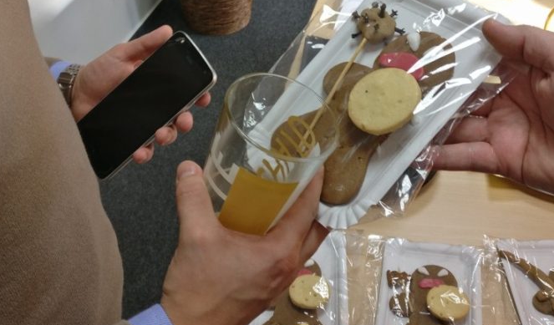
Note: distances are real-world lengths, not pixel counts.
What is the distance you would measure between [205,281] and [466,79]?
1.49 feet

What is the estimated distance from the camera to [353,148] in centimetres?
72

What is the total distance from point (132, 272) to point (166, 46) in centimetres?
113

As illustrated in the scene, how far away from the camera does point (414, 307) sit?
33.5 inches

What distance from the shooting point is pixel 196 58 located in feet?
2.86

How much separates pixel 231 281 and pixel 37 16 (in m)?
1.76

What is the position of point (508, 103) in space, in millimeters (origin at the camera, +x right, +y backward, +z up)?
(394, -958, 101)

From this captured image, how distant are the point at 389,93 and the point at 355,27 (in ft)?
0.63

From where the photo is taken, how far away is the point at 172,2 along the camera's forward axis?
315cm

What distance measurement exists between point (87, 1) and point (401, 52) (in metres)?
1.94

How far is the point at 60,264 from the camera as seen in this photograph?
0.64m

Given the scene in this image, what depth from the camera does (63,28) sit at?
2198mm

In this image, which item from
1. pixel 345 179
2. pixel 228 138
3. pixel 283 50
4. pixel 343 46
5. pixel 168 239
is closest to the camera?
pixel 228 138

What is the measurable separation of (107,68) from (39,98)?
352mm

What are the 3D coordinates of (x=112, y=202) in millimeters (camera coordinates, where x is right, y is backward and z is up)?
(-613, -2102, -149)

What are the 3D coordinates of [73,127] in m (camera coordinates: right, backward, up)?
(-0.27, -0.74, 0.05)

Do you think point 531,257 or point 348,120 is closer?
point 348,120

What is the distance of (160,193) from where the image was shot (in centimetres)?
212

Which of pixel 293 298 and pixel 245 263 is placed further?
pixel 293 298

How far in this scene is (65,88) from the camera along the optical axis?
3.31ft

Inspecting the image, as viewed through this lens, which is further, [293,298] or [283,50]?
[283,50]

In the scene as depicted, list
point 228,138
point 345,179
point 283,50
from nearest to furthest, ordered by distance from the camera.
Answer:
point 228,138
point 345,179
point 283,50

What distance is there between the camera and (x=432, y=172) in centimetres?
105
